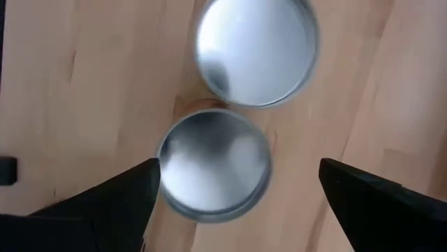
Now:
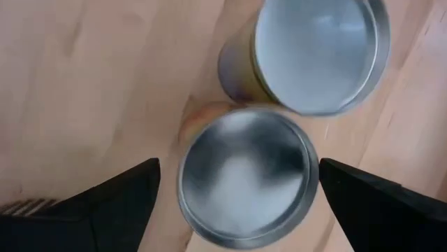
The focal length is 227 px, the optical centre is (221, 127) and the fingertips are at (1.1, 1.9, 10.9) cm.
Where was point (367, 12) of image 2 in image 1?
[297, 2]
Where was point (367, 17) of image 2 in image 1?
[297, 4]
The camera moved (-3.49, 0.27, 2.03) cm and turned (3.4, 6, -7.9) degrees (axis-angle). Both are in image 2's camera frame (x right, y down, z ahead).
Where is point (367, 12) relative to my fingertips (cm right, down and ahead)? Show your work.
In image 1: (297, 2)
Lens distortion: small
Without the rotation = (297, 2) rotated by (-3.4, -6, 7.9) degrees = (284, 32)
Parallax in x = 284 - 367 = -83 px
Pixels from centre = 284 - 221 = 63 px
Depth = (focal length · move right - pixels from centre · move ahead) / parallax = (227 · (-3.49) - 63 · 2.03) / (-83) = (-792.23 - 127.89) / (-83) = -920.12 / (-83) = 11.1 cm
Right of the camera = (x - centre x) · depth / focal length = (367 - 221) · 11.1 / 227 = 7.1 cm
Down from the camera = (y - centre y) · depth / focal length = (12 - 127) · 11.1 / 227 = -5.6 cm
Offset = (right, down, depth) - fingertips = (7.1, -5.6, 11.1) - (1.1, 1.9, 10.9) = (6.0, -7.5, 0.2) cm
Between the fingers? no
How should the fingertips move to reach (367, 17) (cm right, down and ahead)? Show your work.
In image 1: (297, 4)
Lens distortion: small
Without the rotation = (297, 4) rotated by (-3.4, -6, 7.9) degrees = (284, 34)
Parallax in x = 284 - 367 = -83 px
Pixels from centre = 284 - 221 = 63 px
Depth = (focal length · move right - pixels from centre · move ahead) / parallax = (227 · (-3.49) - 63 · 2.03) / (-83) = (-792.23 - 127.89) / (-83) = -920.12 / (-83) = 11.1 cm
Right of the camera = (x - centre x) · depth / focal length = (367 - 221) · 11.1 / 227 = 7.1 cm
Down from the camera = (y - centre y) · depth / focal length = (17 - 127) · 11.1 / 227 = -5.4 cm
Offset = (right, down, depth) - fingertips = (7.1, -5.4, 11.1) - (1.1, 1.9, 10.9) = (6.0, -7.3, 0.2) cm
Between the fingers? no
